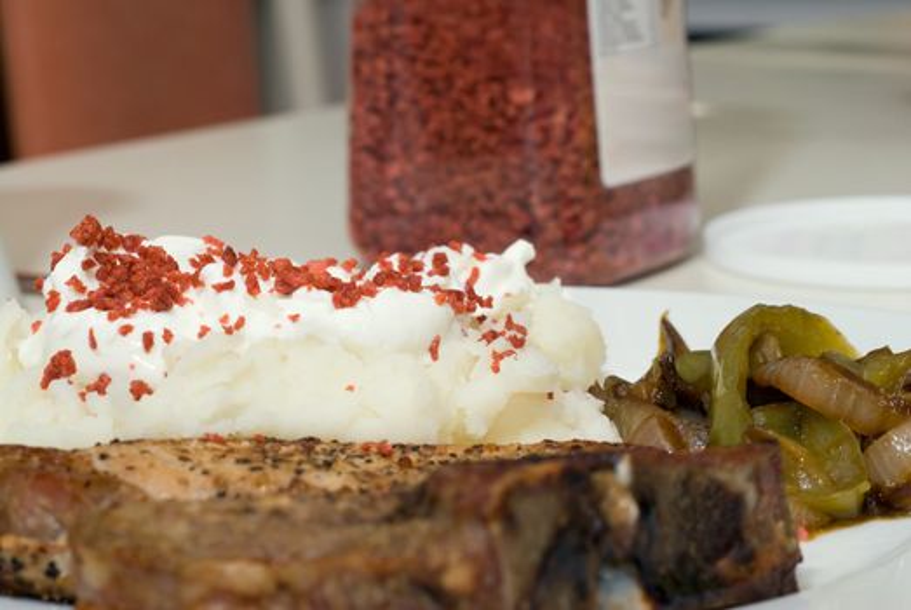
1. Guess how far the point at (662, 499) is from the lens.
It's 0.389 m away.
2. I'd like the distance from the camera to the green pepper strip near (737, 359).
That's 0.472 m.
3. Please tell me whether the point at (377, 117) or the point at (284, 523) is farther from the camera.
The more distant is the point at (377, 117).
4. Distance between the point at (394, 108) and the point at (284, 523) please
Straight line: 0.225 m.
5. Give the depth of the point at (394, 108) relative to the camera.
I'd estimate 0.585 m.
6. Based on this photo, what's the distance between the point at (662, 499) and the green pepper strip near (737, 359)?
About 0.087 m, straight-line.
